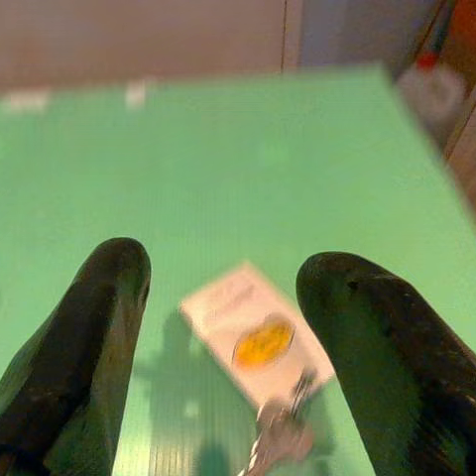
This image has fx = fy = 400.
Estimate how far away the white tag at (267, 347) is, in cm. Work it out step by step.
Actual span ≈ 6.9 cm
Opposite edges: (215, 282), (296, 383)
Span in pixels = √((296 - 215)² + (383 - 282)²) = 129 px
Distance from the camera = focal length × actual span / span in pixels = 400 × 6.9 / 129 = 21.4 cm
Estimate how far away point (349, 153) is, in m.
0.315
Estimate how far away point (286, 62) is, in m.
0.870
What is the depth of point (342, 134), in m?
0.332
